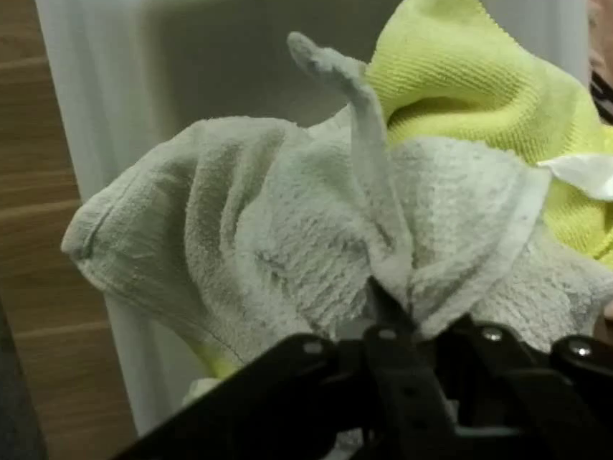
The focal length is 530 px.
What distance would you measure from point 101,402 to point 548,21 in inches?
27.07

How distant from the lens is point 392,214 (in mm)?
153

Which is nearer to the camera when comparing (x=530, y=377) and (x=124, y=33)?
(x=530, y=377)

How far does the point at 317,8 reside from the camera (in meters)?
0.347

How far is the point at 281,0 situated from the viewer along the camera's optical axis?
0.346m

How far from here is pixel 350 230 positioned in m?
0.157

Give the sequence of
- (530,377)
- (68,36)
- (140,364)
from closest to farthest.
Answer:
(530,377)
(68,36)
(140,364)

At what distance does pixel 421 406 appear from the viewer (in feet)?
0.304

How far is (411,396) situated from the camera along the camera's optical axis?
9.5cm

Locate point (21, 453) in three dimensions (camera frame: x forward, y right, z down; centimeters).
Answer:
(157.5, -85.1, 67.1)

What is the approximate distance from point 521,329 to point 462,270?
2.6cm

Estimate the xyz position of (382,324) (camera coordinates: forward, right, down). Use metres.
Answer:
(0.132, 0.019, 0.024)

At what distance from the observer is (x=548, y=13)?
26.5 cm

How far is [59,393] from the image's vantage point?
712 millimetres

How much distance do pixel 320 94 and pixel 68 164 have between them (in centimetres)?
41.3

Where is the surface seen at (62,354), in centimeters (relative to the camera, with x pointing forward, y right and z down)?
(70.0, -32.3, 16.6)

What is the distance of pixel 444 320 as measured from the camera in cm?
14.0

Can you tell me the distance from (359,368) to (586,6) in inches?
9.06

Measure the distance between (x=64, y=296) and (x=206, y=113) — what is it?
1.426ft

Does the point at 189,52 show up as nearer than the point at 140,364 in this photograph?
No

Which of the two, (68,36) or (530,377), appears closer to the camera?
(530,377)

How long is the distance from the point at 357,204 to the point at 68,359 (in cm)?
65.8

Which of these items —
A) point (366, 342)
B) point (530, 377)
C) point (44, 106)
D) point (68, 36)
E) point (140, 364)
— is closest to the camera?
point (530, 377)
